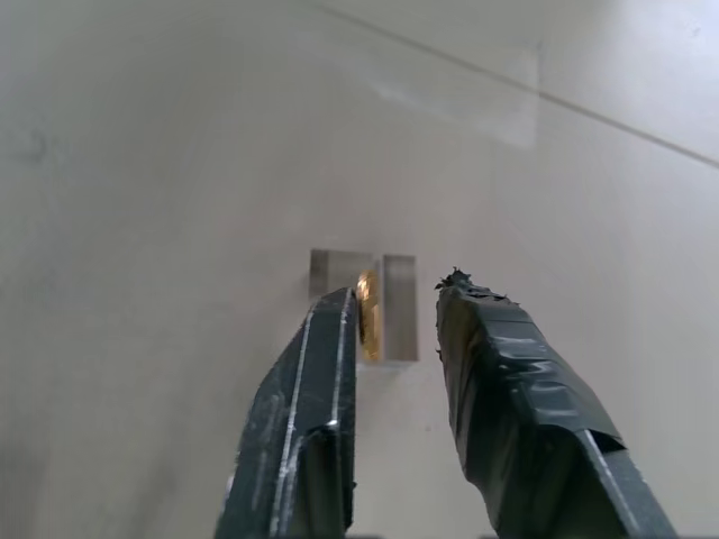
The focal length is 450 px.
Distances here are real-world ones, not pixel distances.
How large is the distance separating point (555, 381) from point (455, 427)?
0.024m

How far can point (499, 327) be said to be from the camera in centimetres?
7.2

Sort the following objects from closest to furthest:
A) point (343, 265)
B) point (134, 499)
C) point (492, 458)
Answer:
point (492, 458), point (134, 499), point (343, 265)

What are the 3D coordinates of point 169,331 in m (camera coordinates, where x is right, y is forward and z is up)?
(-0.055, 0.131, -0.020)

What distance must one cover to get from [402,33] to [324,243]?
0.122 m

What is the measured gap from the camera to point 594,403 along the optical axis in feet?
0.202

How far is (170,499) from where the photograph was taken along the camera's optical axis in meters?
0.110

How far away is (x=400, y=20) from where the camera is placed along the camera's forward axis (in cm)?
21.2

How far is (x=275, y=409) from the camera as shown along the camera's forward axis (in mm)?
64

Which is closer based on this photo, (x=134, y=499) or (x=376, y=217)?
(x=134, y=499)

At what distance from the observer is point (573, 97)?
0.213 meters

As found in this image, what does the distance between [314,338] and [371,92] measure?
14.6 cm

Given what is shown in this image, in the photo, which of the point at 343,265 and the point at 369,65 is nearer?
the point at 343,265

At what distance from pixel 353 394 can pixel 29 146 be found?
0.500ft

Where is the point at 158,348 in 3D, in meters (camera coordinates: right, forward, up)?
(-0.057, 0.128, -0.025)

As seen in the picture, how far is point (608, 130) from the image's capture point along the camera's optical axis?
208 millimetres

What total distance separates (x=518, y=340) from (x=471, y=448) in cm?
2.0

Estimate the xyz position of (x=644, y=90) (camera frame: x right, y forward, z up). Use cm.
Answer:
(15.0, 22.3, 8.9)

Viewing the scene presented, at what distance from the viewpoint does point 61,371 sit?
0.122 m

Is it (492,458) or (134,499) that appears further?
(134,499)

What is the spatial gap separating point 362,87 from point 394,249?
81 millimetres

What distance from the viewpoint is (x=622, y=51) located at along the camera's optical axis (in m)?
0.233

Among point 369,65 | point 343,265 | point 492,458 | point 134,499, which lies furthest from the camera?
point 369,65
